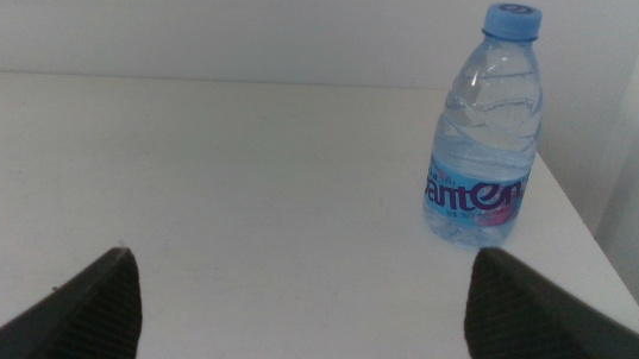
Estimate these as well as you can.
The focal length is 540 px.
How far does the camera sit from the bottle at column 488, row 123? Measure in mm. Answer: 344
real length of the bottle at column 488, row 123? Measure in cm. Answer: 16.6
